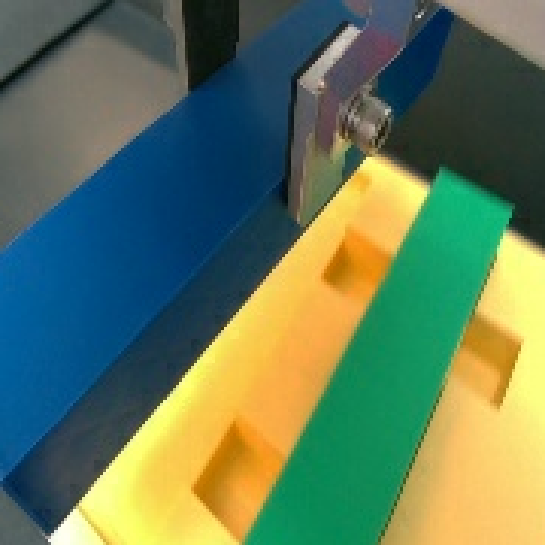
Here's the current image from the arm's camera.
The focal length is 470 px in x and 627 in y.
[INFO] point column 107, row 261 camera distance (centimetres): 12
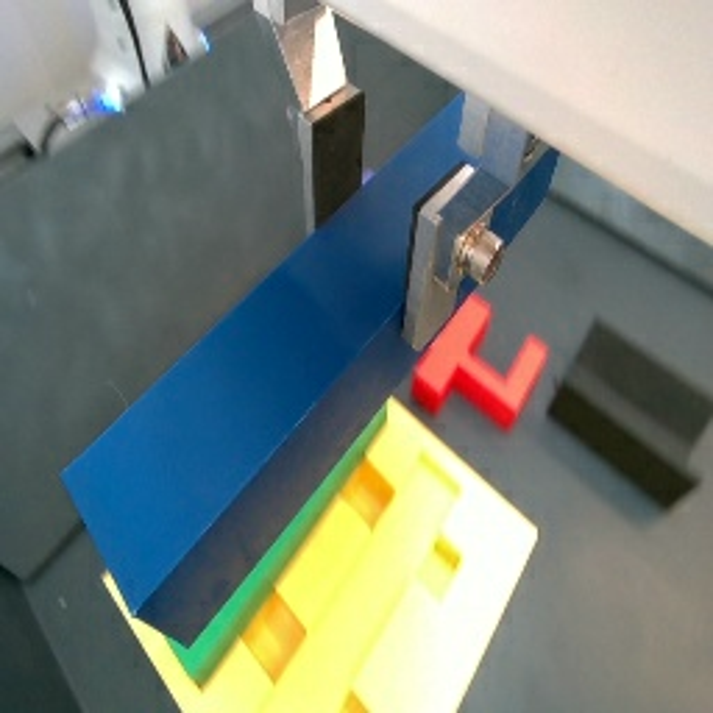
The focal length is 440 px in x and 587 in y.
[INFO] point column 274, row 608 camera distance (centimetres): 33
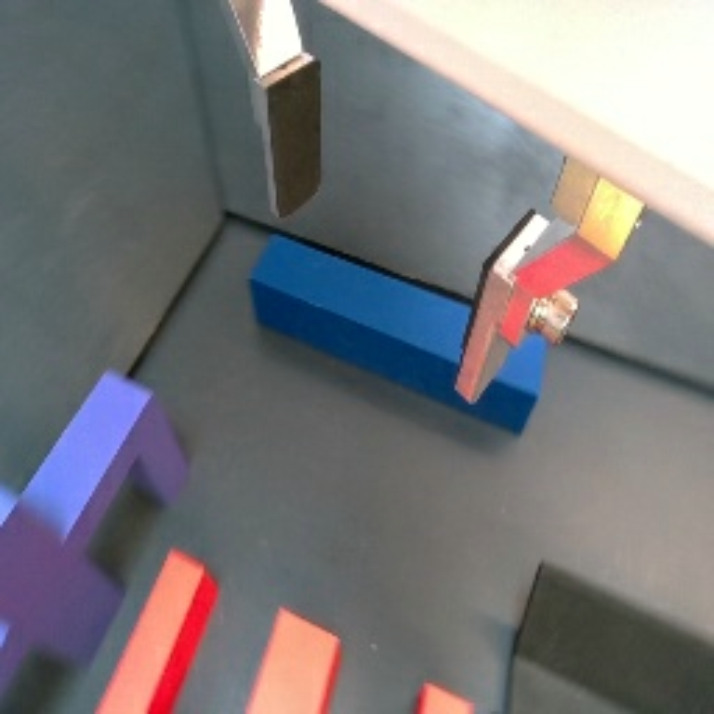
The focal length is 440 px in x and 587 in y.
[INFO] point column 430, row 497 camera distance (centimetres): 27
